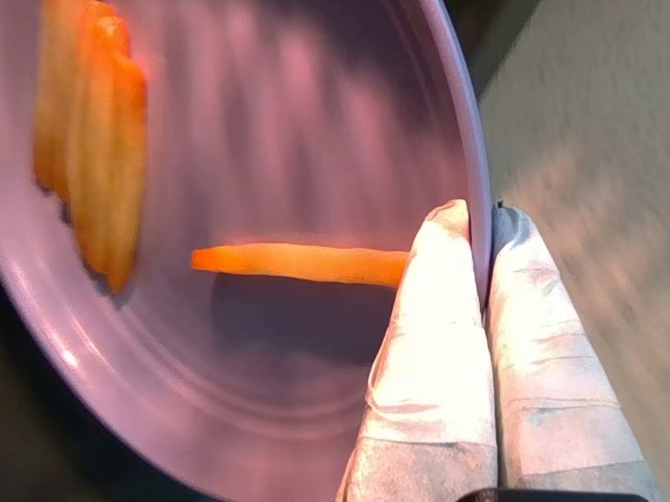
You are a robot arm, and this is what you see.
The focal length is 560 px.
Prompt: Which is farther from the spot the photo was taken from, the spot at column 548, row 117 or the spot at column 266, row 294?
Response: spot at column 548, row 117

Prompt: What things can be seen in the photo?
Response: Purple dish, orange fry-like sticks, gripper fingers wrapped in white tape

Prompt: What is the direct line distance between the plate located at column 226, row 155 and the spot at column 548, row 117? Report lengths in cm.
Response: 13.0

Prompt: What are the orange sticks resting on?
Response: A round purple dish

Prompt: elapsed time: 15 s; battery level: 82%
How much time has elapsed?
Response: 15 s

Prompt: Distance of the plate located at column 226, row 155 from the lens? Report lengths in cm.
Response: 17.9

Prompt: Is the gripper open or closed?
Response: The gripper is nearly closed, with its fingers pinching the rim of the dish.

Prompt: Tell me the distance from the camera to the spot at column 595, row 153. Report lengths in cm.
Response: 21.4

